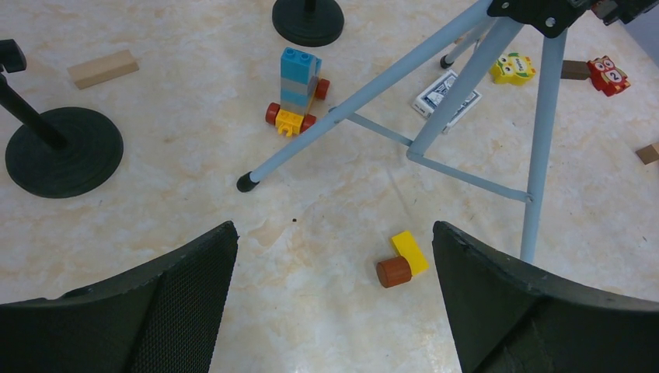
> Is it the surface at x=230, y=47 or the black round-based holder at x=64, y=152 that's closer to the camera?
the black round-based holder at x=64, y=152
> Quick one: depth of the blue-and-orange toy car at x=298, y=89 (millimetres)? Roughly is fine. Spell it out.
three hundred eighty-one millimetres
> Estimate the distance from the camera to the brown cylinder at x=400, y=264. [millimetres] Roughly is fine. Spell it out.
three hundred sixty-nine millimetres
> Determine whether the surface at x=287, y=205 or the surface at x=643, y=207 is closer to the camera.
the surface at x=287, y=205
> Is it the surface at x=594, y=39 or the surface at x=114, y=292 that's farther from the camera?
the surface at x=594, y=39
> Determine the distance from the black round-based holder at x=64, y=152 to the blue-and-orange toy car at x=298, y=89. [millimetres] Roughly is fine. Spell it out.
two hundred sixty-five millimetres
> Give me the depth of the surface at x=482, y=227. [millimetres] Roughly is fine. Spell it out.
four hundred thirty-one millimetres
